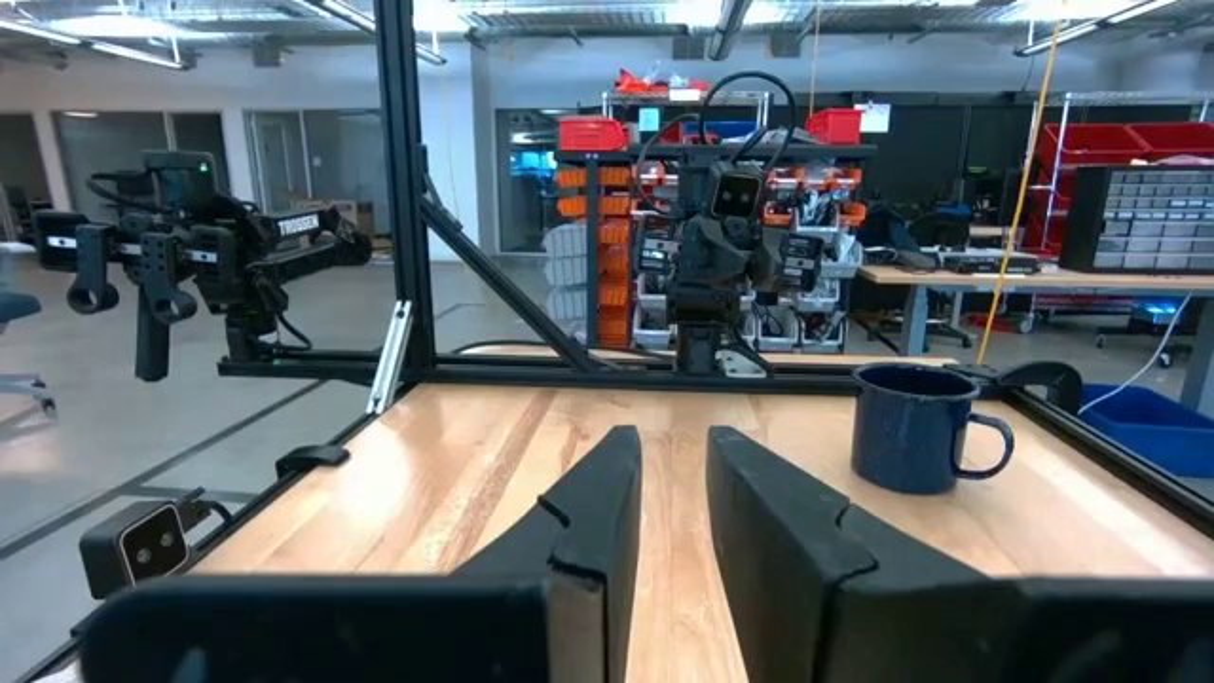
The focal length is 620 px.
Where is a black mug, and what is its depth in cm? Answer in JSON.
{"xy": [917, 397], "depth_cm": 48.5}
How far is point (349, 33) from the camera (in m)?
5.06
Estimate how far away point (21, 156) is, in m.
4.93
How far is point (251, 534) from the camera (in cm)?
44.9
